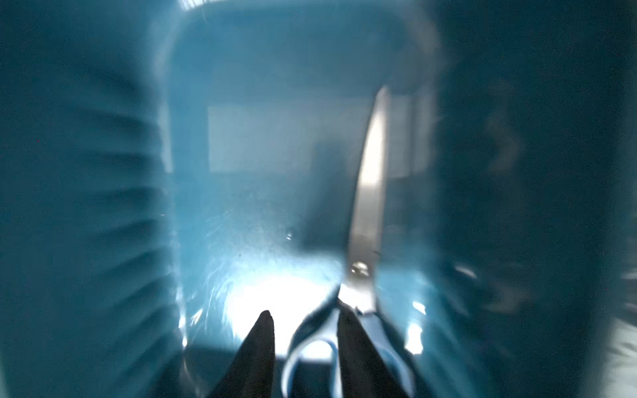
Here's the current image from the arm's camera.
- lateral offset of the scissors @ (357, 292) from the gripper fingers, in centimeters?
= 2.4 right
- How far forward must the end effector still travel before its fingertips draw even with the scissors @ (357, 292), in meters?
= 0.021
